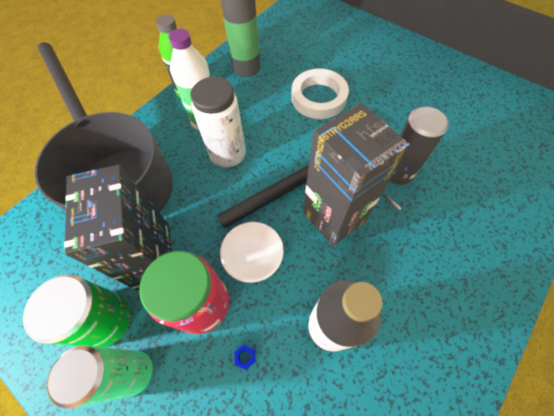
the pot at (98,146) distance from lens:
54.2 centimetres.
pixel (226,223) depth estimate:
48.7 centimetres.
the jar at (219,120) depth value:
44.7 centimetres.
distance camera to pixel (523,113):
60.0 centimetres.
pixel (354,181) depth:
32.2 centimetres.
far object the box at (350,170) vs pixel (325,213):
Pixel (325,213).
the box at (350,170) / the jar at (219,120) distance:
22.1 centimetres.
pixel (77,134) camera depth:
50.3 centimetres.
